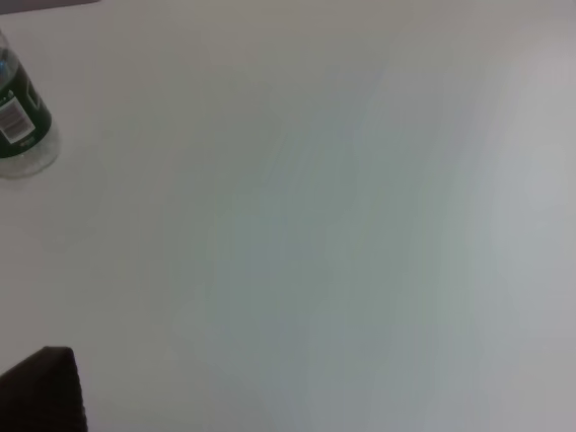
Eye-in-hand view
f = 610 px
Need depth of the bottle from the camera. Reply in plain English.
It's 18.3 inches away.
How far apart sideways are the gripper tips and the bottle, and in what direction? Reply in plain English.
It comes to 8.7 inches to the left.
